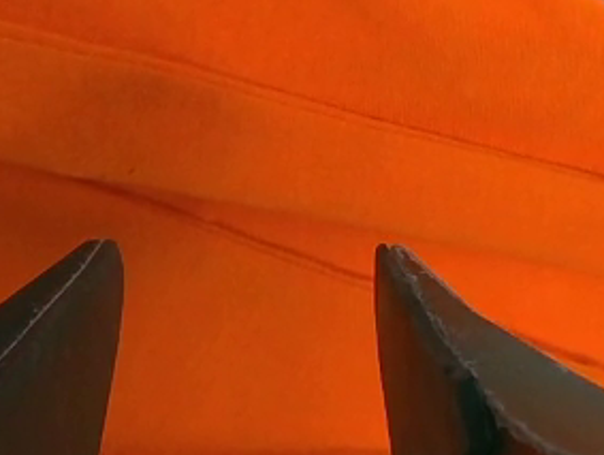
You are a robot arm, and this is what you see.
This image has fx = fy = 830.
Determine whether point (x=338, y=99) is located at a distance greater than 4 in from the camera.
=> yes
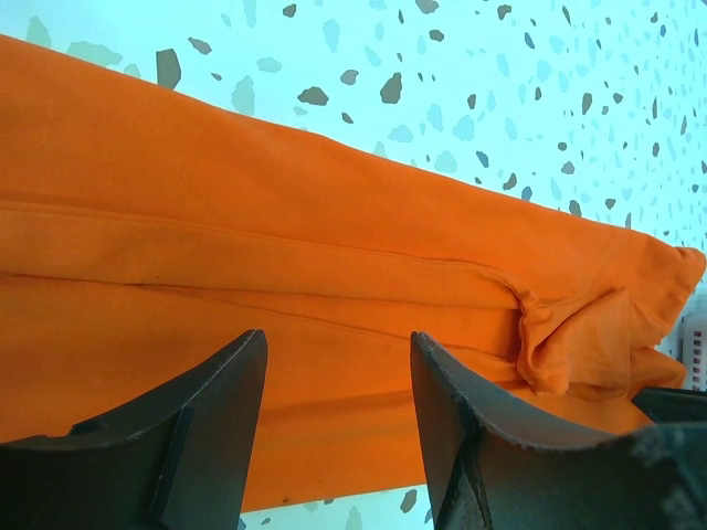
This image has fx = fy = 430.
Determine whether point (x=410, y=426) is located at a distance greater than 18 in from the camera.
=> no
